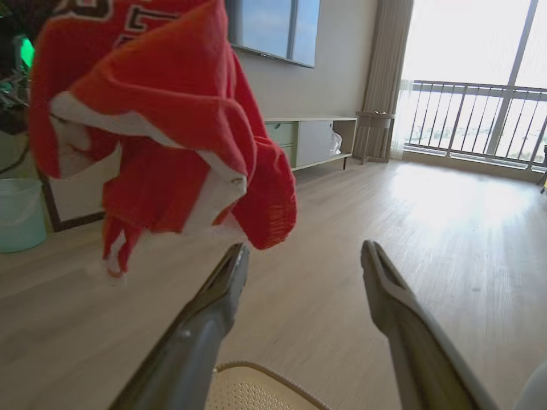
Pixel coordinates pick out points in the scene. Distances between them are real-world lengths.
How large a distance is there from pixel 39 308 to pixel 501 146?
3.814 meters

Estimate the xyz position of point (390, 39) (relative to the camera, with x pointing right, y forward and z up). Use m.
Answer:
(1.295, 2.992, 1.839)

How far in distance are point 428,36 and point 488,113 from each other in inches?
43.15

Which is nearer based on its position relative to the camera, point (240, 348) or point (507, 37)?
point (240, 348)

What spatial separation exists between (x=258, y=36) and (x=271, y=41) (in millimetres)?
125

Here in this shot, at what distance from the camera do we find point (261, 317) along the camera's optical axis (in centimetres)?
83.3

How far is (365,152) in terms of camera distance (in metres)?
3.124

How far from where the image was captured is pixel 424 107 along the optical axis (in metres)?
3.174

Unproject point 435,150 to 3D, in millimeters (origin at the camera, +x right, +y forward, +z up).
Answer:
(1902, 3157, 648)

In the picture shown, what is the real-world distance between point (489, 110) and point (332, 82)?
1.764 m

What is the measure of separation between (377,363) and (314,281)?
35.5cm

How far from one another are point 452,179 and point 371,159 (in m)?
0.926

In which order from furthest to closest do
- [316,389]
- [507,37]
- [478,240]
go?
1. [507,37]
2. [478,240]
3. [316,389]

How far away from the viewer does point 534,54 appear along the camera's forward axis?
8.021 ft

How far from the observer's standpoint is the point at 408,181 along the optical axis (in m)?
2.358

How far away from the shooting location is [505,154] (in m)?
2.796

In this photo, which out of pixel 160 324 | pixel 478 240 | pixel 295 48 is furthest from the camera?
pixel 295 48

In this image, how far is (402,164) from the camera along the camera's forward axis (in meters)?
3.024

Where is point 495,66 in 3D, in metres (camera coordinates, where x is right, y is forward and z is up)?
(2.304, 2.671, 1.450)

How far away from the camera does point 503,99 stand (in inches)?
106.20

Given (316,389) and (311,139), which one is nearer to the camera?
(316,389)

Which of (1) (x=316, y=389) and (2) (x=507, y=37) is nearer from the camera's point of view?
(1) (x=316, y=389)

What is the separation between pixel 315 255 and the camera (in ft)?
3.831
